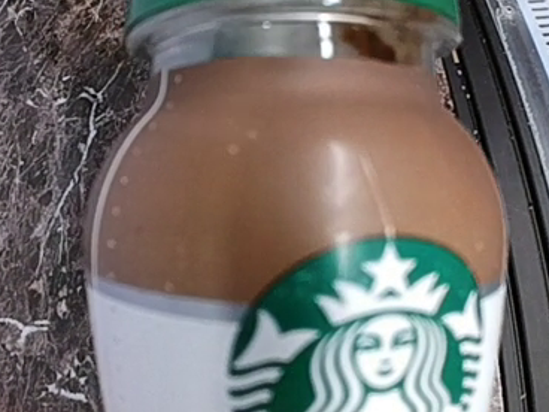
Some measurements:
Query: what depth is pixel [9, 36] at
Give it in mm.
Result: 573 mm.
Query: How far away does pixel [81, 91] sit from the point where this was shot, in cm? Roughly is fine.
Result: 49 cm.
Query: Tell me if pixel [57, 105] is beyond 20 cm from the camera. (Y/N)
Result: Y.
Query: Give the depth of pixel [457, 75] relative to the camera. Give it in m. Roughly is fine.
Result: 0.41 m.
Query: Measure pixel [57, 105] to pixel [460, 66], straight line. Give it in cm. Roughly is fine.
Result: 40 cm.
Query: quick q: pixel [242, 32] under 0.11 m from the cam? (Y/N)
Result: Y.
